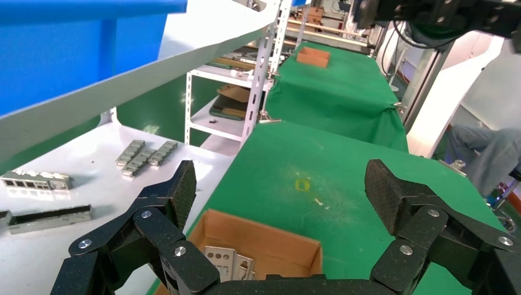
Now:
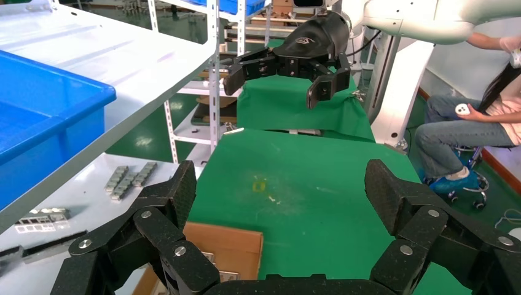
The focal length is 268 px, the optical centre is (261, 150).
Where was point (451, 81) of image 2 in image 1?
[479, 114]
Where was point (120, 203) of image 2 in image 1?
[132, 181]
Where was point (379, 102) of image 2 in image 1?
[411, 122]
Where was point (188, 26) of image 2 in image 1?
hidden
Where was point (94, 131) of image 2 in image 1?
[149, 50]
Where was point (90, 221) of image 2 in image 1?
[95, 196]
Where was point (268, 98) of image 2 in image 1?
[301, 96]
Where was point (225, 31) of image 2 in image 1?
hidden
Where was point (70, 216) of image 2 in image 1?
[73, 185]
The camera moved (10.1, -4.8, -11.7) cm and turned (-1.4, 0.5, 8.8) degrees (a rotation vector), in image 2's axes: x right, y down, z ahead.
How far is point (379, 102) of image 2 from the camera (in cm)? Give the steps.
In image 1: (411, 122)
Lens distortion: small
With the camera's turn undone = (411, 122) rotated by (1.4, -0.5, -8.8) degrees = (402, 93)
Shift in x = 402 - 379 = 23 px
Pixels from centre = 402 - 261 = 141 px
Depth = (focal length × move right - pixels from centre × move ahead) / shift = (268 × 10.1 - 141 × (-11.7)) / 23 = (2706.8 - (-1649.7)) / 23 = 4356.5 / 23 = 189.4 cm
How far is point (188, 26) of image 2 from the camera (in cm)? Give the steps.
In image 1: hidden, so can't triangulate
Depth by eye ≈ 475.7 cm
